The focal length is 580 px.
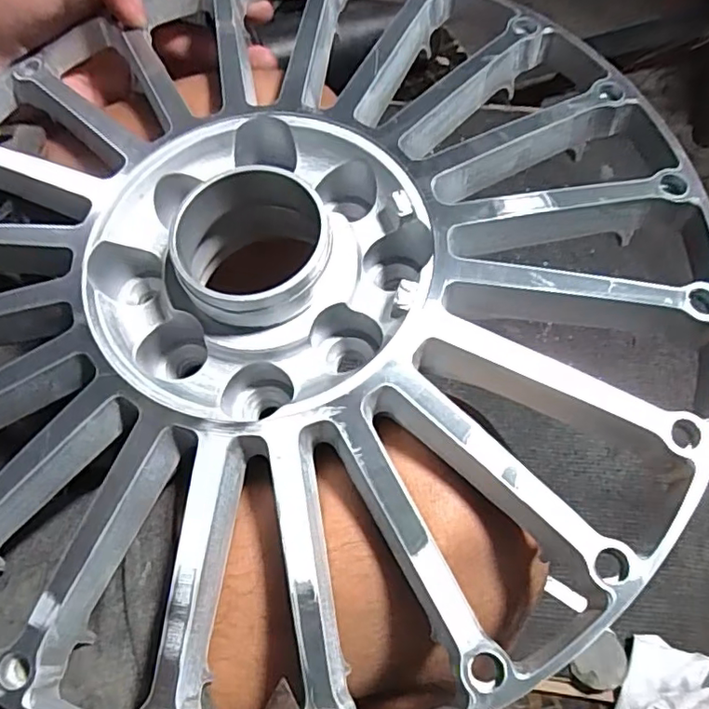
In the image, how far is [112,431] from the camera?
0.735 feet

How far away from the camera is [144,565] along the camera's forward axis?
0.703 feet

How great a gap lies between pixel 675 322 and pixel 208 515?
0.623 ft

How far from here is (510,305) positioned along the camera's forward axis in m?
0.235

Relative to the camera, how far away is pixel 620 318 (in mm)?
233

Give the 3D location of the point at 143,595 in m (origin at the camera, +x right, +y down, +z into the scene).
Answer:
(-0.080, 0.092, 0.209)

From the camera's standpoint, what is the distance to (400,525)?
19.3cm

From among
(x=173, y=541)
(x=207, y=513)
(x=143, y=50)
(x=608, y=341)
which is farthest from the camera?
(x=143, y=50)

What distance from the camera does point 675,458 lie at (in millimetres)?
206

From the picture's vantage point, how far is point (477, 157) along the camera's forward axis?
0.251 m

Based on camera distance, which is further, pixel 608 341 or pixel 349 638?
pixel 608 341

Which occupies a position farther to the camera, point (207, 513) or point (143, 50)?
point (143, 50)

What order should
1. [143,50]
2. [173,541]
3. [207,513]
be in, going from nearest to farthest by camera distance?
[207,513] < [173,541] < [143,50]

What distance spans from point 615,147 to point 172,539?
264 millimetres

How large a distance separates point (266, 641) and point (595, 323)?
0.177 m

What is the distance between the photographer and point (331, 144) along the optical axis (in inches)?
10.28

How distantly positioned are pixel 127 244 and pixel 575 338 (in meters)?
0.196

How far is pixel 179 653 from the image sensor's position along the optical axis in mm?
182

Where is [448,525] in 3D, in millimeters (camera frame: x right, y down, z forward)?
(34, 64, 211)

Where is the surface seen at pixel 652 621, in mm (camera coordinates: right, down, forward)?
(252, 229, 484)

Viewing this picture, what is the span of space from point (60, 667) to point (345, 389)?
0.467 feet

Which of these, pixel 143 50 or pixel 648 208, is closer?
pixel 648 208

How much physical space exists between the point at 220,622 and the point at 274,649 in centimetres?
2.2
